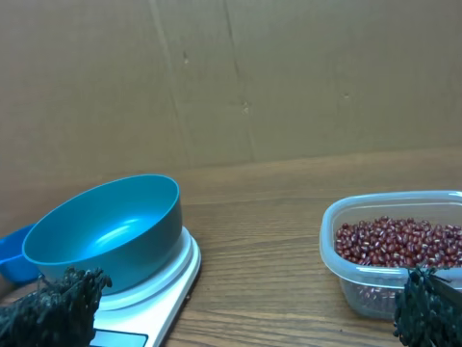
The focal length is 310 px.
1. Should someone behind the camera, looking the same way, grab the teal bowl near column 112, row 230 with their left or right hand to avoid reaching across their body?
left
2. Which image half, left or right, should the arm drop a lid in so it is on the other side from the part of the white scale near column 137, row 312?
right
